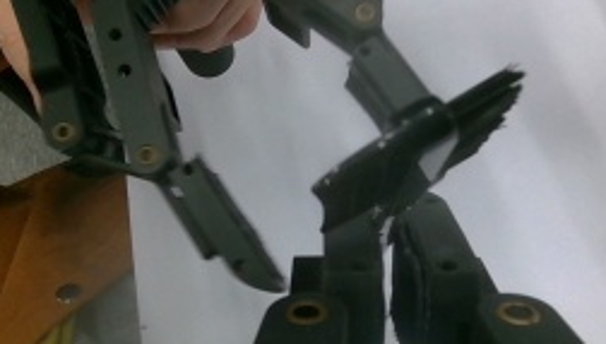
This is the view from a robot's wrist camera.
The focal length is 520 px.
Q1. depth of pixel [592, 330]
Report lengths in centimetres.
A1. The depth is 20.7 centimetres.

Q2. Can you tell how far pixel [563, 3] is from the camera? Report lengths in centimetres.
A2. Depth: 26.2 centimetres.

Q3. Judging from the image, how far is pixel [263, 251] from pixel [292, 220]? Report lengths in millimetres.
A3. Just about 131 millimetres.

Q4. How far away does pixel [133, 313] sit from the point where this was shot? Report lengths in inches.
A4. Around 13.3 inches.

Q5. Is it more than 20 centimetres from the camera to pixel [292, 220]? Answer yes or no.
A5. yes

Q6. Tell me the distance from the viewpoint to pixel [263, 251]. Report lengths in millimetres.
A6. The depth is 129 millimetres.

